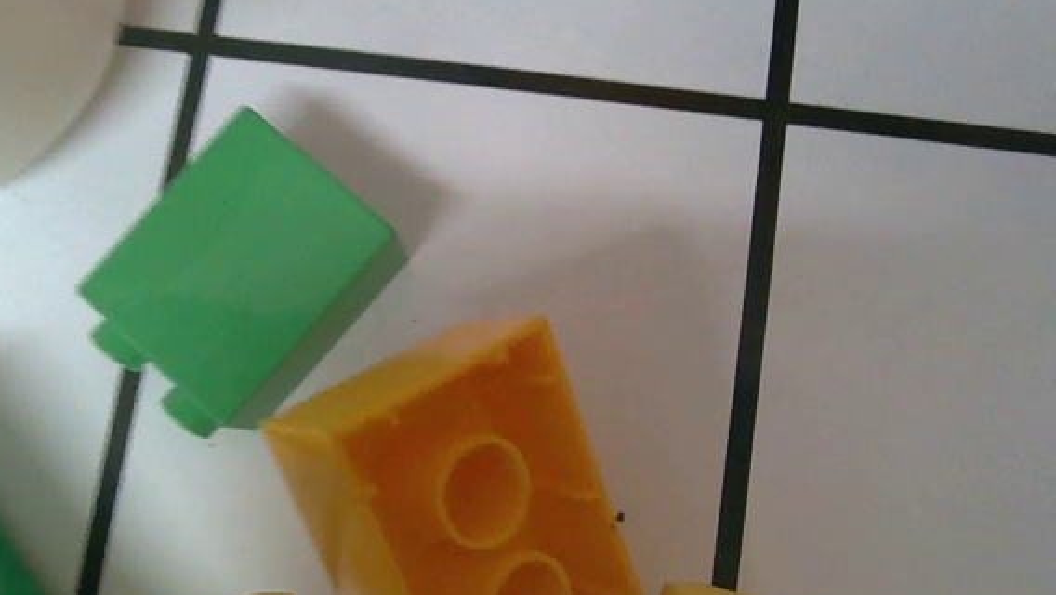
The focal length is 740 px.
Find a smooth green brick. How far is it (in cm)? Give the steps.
Location: (257, 257)
Opposite edges: (158, 369), (330, 176)
Size in the image = √((330 − 158)² + (369 − 176)²) = 259 px
Real size ≈ 3.8 cm
Depth = focal length × real size / size in the image = 740 × 3.8 / 259 = 10.9 cm
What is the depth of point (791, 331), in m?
0.117
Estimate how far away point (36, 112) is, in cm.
11.4
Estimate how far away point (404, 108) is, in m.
0.126
